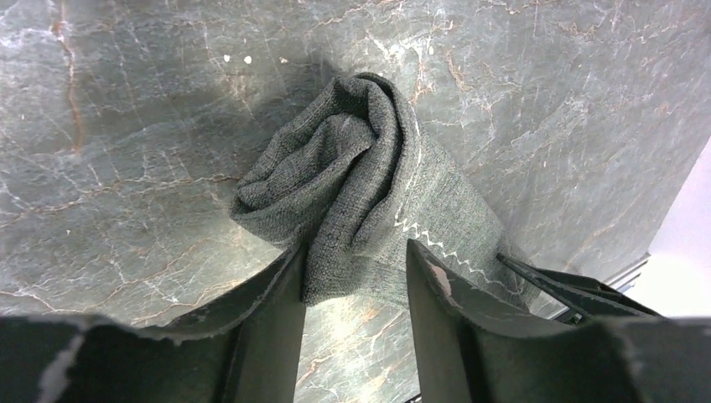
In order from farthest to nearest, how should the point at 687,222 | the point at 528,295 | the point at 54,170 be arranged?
the point at 687,222 → the point at 528,295 → the point at 54,170

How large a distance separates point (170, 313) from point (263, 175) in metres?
0.07

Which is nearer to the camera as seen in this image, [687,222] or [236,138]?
[236,138]

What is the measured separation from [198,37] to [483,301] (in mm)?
118

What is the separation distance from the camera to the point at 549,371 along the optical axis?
0.04 metres

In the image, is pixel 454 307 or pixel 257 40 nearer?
pixel 454 307

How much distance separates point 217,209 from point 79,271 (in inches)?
2.03

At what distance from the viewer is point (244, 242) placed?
6.40 inches

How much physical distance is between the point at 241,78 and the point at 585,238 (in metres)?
0.43

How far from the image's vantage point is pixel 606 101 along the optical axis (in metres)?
0.30

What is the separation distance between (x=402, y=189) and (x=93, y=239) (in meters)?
0.11

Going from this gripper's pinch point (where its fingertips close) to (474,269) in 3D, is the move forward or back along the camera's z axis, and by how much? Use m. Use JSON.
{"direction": "forward", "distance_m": 0.096}

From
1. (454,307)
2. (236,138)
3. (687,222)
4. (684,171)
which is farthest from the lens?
(687,222)

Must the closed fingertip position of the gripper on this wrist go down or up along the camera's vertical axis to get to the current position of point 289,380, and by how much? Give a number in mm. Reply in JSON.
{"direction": "down", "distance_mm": 31}

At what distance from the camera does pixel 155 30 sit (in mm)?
111

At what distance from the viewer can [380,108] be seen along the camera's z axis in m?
0.13

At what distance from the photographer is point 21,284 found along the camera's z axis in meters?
0.12

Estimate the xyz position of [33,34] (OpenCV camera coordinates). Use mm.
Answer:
(-88, -45, 97)

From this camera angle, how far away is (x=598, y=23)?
24.5 centimetres

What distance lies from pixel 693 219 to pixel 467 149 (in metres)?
0.62

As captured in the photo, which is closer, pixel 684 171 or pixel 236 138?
pixel 236 138

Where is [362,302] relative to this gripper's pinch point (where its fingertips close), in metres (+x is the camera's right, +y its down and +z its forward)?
(0.003, 0.045, 0.082)

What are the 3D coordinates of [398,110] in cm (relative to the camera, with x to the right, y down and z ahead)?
(1.4, -3.4, 13.4)

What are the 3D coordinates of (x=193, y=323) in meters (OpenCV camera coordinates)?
(-0.032, 0.023, 0.069)

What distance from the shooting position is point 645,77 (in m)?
0.32

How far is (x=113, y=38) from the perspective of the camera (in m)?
0.11

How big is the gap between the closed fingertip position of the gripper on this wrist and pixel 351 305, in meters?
0.09
